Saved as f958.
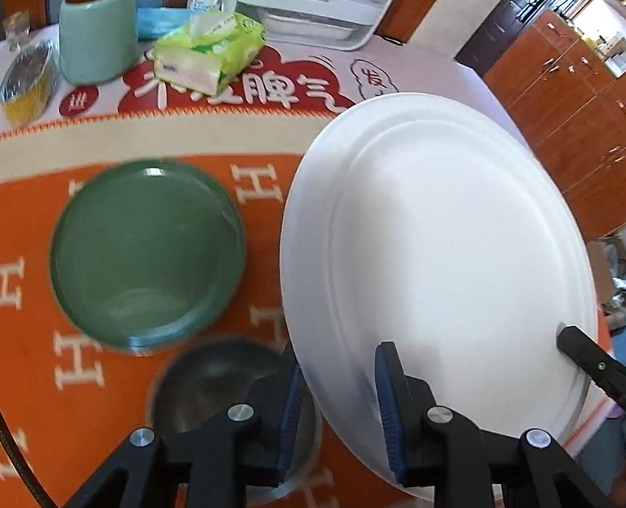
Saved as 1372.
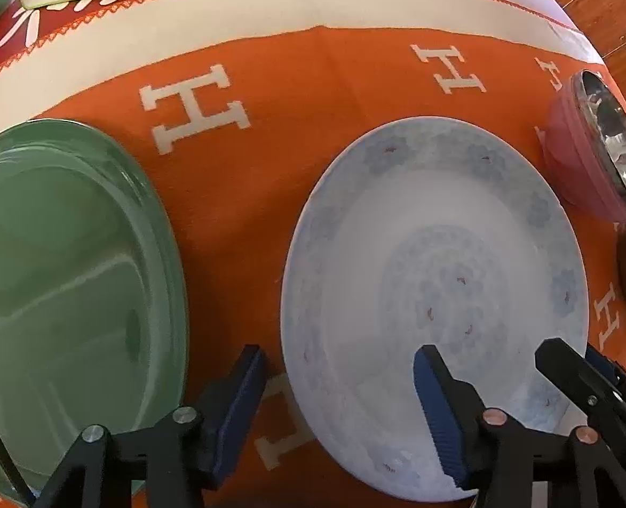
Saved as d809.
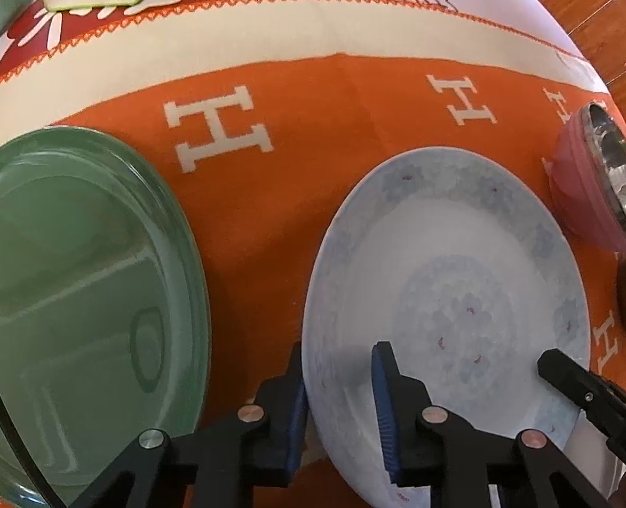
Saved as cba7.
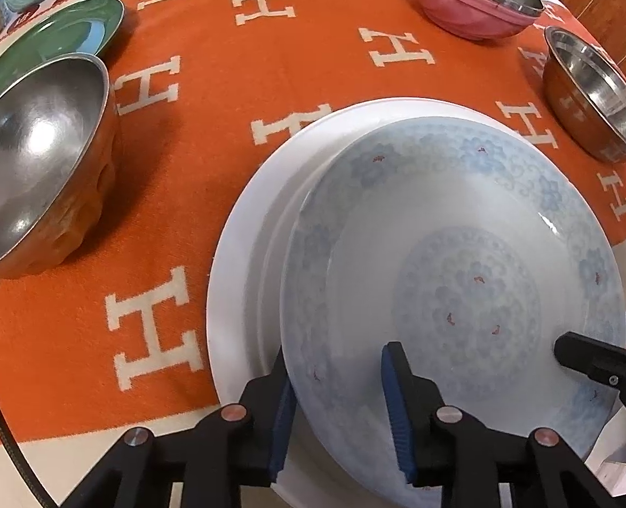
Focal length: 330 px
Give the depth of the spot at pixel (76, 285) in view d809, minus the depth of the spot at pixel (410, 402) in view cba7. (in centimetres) 3
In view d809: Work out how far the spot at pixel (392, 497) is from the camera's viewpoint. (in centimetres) 9
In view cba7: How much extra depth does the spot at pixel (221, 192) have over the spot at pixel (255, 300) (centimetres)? 3
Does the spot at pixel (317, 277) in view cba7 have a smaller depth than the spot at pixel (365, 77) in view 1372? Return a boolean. True
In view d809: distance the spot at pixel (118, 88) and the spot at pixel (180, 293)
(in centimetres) 13
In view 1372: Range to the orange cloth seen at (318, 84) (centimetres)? 16
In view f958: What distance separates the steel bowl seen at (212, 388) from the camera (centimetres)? 22
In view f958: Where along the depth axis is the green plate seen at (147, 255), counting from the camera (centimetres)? 28
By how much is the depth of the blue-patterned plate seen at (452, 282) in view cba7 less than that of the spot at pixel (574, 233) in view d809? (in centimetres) 6
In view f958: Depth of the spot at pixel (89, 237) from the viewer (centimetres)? 26
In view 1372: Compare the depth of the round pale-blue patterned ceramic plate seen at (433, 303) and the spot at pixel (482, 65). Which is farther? spot at pixel (482, 65)
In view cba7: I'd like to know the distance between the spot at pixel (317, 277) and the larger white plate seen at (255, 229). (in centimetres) 3
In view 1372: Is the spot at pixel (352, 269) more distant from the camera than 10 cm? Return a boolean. True
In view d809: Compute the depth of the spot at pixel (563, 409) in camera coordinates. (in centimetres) 13
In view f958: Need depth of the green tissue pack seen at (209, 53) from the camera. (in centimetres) 35
